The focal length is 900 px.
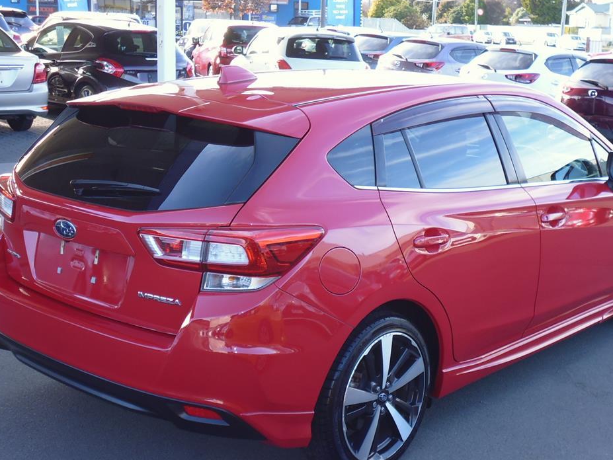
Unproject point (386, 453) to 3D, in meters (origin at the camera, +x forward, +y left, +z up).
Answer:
(3.98, -0.35, -0.99)

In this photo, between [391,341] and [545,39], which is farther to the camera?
[545,39]

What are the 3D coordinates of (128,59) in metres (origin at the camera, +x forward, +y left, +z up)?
(14.36, 2.80, 2.69)

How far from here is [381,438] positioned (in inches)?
157

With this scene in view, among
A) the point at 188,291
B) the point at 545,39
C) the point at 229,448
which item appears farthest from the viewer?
the point at 545,39

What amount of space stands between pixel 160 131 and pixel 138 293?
0.70 meters

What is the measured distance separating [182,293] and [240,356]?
0.32 metres

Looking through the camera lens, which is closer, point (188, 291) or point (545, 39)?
point (188, 291)

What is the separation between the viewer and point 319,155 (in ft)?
12.1

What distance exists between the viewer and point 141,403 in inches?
138

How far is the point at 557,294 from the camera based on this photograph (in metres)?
4.84

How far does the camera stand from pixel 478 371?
4.41m

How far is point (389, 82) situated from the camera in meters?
4.49

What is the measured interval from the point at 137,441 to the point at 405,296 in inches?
58.0

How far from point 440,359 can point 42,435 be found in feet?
6.24

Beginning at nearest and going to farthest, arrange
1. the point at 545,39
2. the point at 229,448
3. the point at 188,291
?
the point at 188,291
the point at 229,448
the point at 545,39

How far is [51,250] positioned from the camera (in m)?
3.83

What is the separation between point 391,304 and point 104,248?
1220 millimetres

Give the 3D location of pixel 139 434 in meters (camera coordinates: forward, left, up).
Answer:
(4.32, 0.79, -0.98)

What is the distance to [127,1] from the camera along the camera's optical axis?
211ft

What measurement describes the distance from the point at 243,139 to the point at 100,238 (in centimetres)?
68

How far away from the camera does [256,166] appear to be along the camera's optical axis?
139 inches
